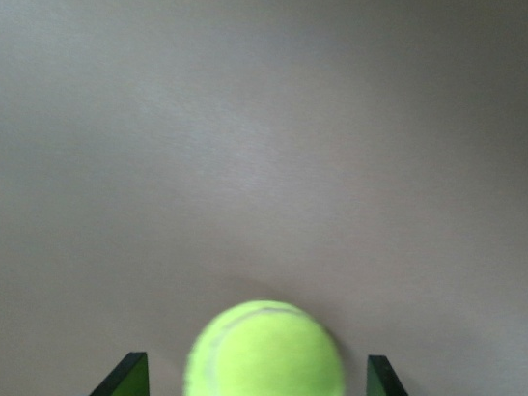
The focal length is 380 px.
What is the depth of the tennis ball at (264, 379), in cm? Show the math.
Real span ~ 8.4 cm
Edges: (184, 379), (343, 379)
Apparent span = 343 - 184 = 159 px
Distance from the camera = focal length * real span / apparent span = 380 * 8.4 / 159 = 20.1 cm
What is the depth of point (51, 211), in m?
0.218
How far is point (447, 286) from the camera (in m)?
0.191
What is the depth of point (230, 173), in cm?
20.8
